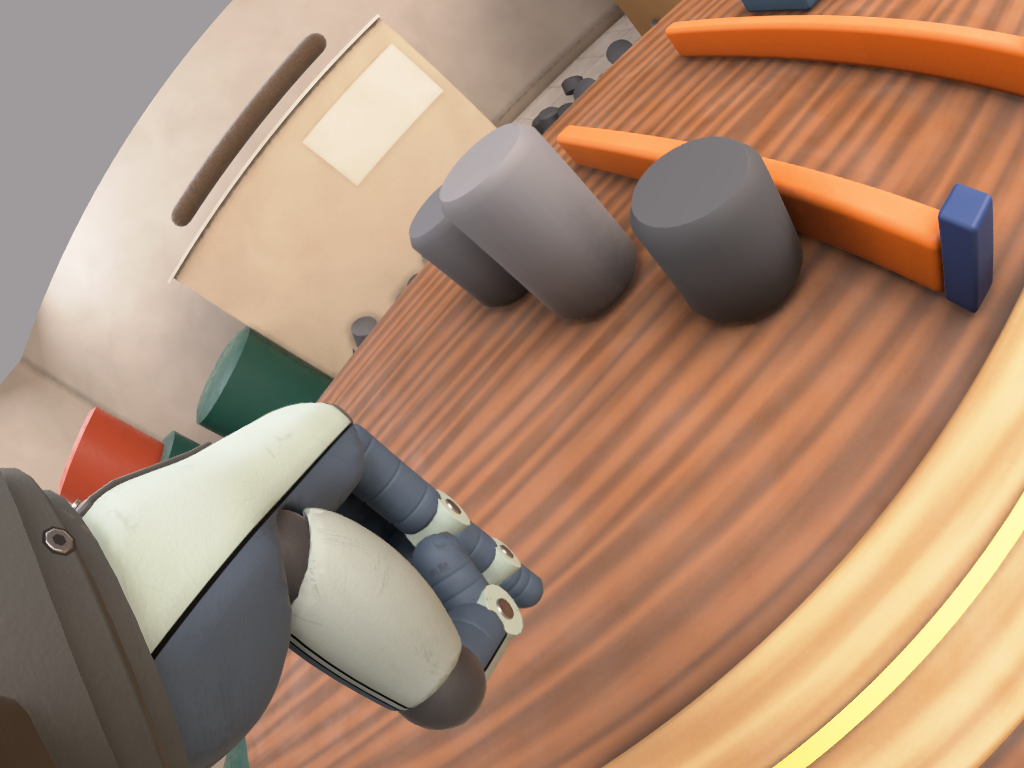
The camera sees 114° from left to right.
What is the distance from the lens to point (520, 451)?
343 millimetres

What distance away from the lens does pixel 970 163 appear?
0.642 feet

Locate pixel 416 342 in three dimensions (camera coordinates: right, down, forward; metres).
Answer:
(-0.099, -0.043, 0.526)

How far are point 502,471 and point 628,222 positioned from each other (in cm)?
21.5

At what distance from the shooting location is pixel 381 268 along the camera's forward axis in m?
2.308

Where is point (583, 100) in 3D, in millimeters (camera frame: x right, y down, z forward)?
(88, -350, 565)

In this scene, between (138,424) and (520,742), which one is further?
(138,424)

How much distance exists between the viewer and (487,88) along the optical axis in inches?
110.97

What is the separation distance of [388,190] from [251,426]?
2.280 m

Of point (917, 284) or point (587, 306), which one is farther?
point (587, 306)

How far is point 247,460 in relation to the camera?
7.6 cm

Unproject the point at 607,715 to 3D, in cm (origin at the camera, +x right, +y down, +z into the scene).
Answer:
(4.6, 15.9, 20.9)

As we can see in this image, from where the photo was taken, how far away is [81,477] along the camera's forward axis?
1.514m

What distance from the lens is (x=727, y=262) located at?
0.229 meters

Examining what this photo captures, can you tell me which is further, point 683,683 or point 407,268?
point 407,268

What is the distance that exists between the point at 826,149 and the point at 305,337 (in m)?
2.364

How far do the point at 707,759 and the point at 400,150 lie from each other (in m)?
2.320

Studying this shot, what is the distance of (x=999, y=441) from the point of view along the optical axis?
12.9 centimetres

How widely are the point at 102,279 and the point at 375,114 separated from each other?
203.0 centimetres

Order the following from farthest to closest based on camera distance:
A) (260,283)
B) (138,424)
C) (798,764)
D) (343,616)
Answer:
1. (138,424)
2. (260,283)
3. (798,764)
4. (343,616)

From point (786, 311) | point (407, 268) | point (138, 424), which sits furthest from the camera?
point (138, 424)

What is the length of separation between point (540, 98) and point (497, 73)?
31.4 centimetres

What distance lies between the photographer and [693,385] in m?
0.274
